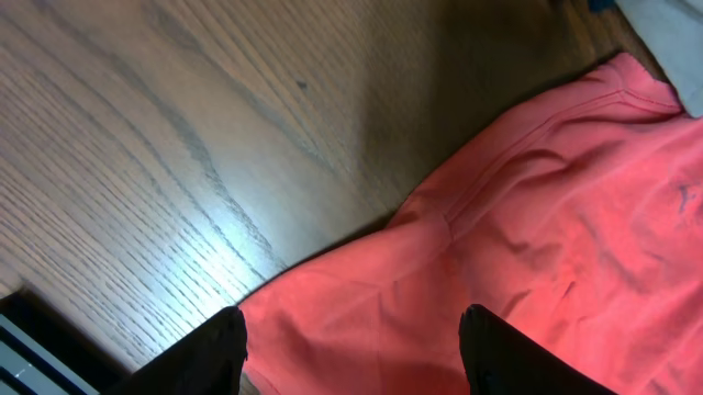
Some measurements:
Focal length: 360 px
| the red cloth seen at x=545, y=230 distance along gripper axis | 150 mm |
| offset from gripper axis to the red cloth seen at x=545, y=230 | right 139 mm, down 62 mm |
